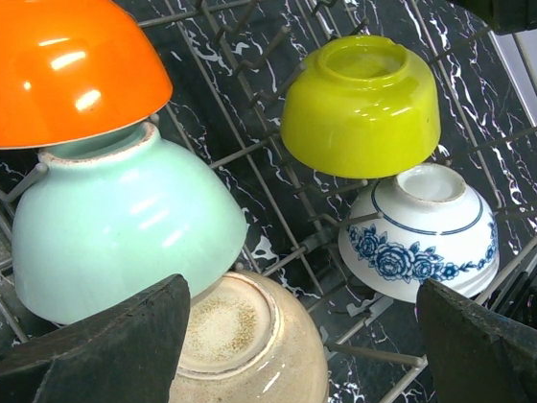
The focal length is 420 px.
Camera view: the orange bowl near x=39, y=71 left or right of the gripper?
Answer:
Left
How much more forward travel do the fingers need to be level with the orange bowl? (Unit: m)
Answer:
0.081 meters
